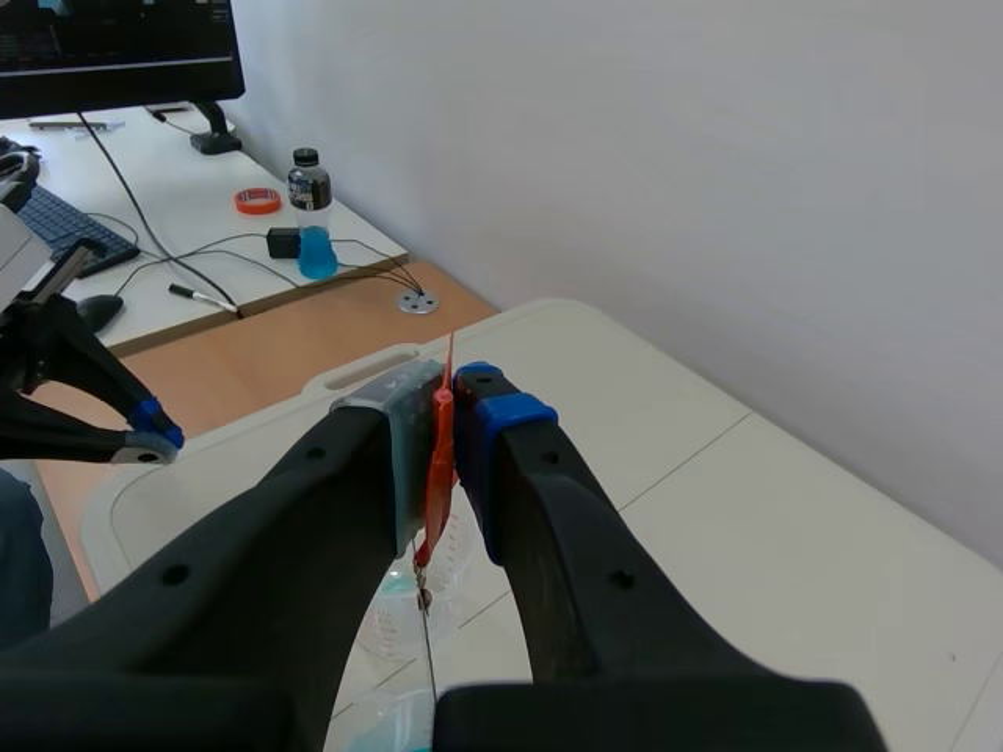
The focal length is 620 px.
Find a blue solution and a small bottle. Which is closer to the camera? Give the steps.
Blue solution: at (318, 262), depth ≈ 112.3 cm
Small bottle: at (307, 179), depth ≈ 100.9 cm
Compare the depths: 100.9 < 112.3
Closer: small bottle
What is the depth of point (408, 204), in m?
1.207
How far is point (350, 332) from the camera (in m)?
1.025
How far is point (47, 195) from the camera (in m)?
1.237
